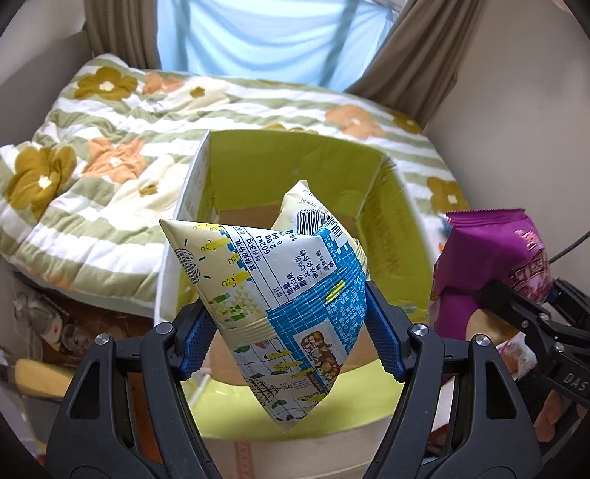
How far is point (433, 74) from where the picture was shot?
1.006 metres

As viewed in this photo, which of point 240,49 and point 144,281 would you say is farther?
point 240,49

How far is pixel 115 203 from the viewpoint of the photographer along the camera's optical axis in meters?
0.511

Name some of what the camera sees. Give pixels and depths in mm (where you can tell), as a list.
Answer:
- purple bag (490, 264)
- open cardboard box (392, 234): 298 mm

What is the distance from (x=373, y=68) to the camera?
3.516ft

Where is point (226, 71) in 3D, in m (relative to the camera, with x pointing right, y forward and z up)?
(-0.401, 1.045, 0.973)

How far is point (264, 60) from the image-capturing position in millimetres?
1030

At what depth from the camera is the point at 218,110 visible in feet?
2.701

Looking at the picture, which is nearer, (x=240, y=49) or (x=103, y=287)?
(x=103, y=287)

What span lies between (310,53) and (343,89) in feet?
1.061

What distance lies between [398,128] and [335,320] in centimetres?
131.5

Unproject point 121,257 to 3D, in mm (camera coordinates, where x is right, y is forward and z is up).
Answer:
(-409, 438, -49)

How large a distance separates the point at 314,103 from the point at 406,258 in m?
0.999

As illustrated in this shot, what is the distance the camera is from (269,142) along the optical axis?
291 millimetres

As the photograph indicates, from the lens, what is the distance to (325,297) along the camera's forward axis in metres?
0.091

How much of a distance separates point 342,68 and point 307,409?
1545 mm

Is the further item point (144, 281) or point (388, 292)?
point (144, 281)

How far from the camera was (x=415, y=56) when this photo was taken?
956 mm
